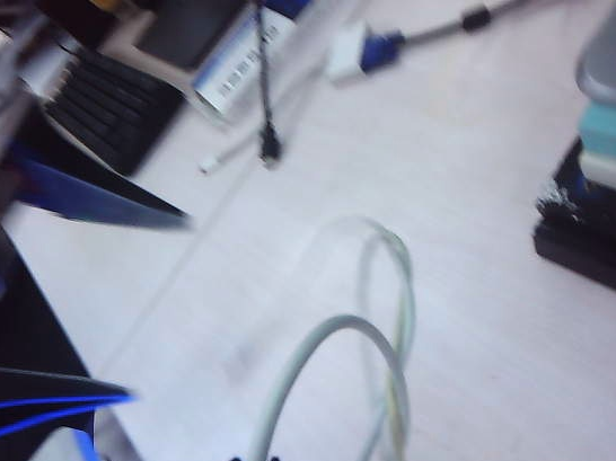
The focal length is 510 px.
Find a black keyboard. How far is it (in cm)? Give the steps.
Location: (113, 106)
Endpoints: (84, 144), (137, 70)
Apparent size = √((137 - 84)² + (144 - 70)²) = 91 px
Real size ≈ 13.5 cm
Distance from the camera = focal length · real size / apparent size = 510 · 13.5 / 91 = 75.7 cm
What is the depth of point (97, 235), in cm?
68.3
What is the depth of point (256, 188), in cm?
53.7
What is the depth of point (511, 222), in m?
0.362
